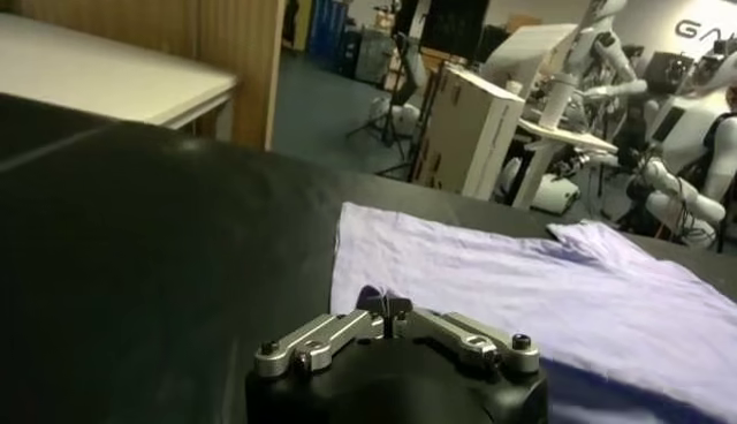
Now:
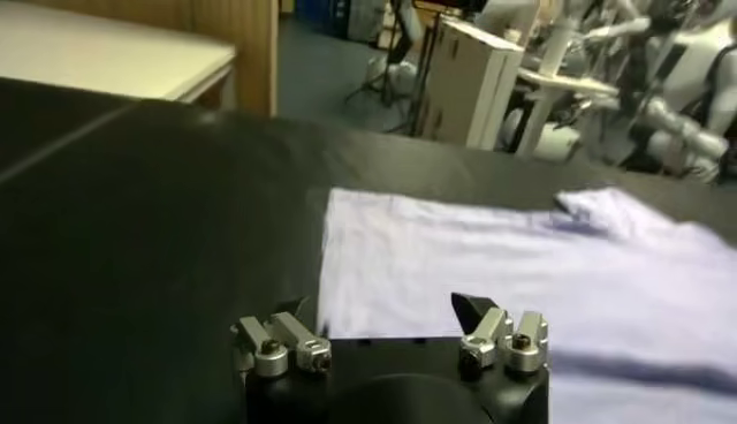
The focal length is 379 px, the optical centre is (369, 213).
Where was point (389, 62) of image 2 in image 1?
[393, 104]
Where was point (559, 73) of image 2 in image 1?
[559, 126]
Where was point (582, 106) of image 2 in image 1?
[581, 160]
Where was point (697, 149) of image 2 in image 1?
[696, 210]
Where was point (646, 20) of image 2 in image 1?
[644, 82]
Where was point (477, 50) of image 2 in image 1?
[478, 98]
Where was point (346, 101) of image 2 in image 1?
[347, 138]
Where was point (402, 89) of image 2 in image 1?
[403, 130]
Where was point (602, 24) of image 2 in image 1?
[602, 83]
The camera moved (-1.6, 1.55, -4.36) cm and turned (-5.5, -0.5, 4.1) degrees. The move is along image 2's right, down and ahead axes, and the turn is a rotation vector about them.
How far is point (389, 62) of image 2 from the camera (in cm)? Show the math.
In image 1: (393, 104)
Lens distortion: small
Without the rotation = (393, 104) rotated by (5.5, 0.5, -4.1) degrees = (388, 62)
Shift in x = 388 - 389 = -1 px, too small to triangulate
Depth ≈ 367.8 cm
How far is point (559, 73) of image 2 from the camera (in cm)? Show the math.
In image 1: (559, 126)
Lens distortion: small
Without the rotation = (559, 126) rotated by (5.5, 0.5, -4.1) degrees = (561, 72)
Shift in x = 561 - 559 = 2 px, too small to triangulate
Depth ≈ 142.8 cm
